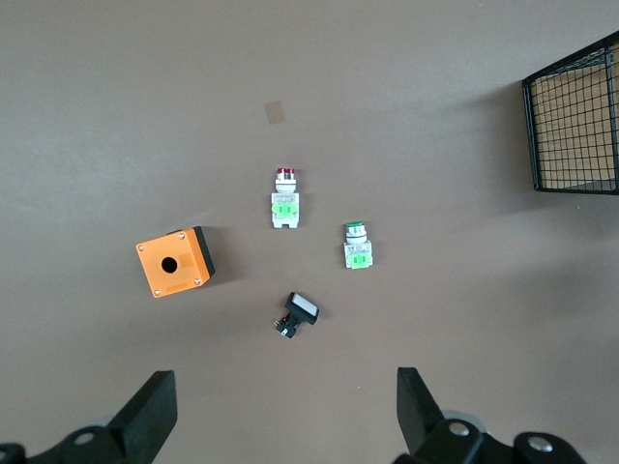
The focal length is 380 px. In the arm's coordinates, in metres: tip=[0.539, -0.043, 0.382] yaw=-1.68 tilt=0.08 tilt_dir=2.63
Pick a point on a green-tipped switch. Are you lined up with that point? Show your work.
Green-tipped switch: at (358, 247)
Spot straight below the gripper: (313, 235)
Offset right in the picture ≈ 0.063 m
Offset up in the picture ≈ -0.013 m
Picture right, in the arm's axes = (cos(yaw), sin(yaw)) = (cos(-1.68), sin(-1.68)) = (-0.109, -0.994)
Picture up, in the arm's axes = (-sin(yaw), cos(yaw)) = (0.994, -0.109)
Move = offset right × picture right + offset up × picture up = 0.063 × (-0.109, -0.994) + (-0.013) × (0.994, -0.109) = (-0.020, -0.061) m
New position = tip + move = (0.539, -0.043) + (-0.020, -0.061) = (0.519, -0.104) m
Length of the move = √((-0.020)² + (-0.061)²) = 0.064 m
Lined up (within 0.02 m)? 0.064 ≥ 0.02, so no
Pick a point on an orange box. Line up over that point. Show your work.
Orange box: at (176, 261)
Spot straight below the gripper: (313, 235)
Offset right in the picture ≈ -0.184 m
Offset up in the picture ≈ -0.024 m
Picture right, in the arm's axes = (cos(yaw), sin(yaw)) = (cos(-1.68), sin(-1.68)) = (-0.109, -0.994)
Picture up, in the arm's axes = (-sin(yaw), cos(yaw)) = (0.994, -0.109)
Move = offset right × picture right + offset up × picture up = -0.184 × (-0.109, -0.994) + (-0.024) × (0.994, -0.109) = (-0.004, 0.186) m
New position = tip + move = (0.539, -0.043) + (-0.004, 0.186) = (0.535, 0.143) m
Length of the move = √((-0.004)² + 0.186²) = 0.186 m
Lined up before the move (within 0.02 m)? 0.186 ≥ 0.02, so no
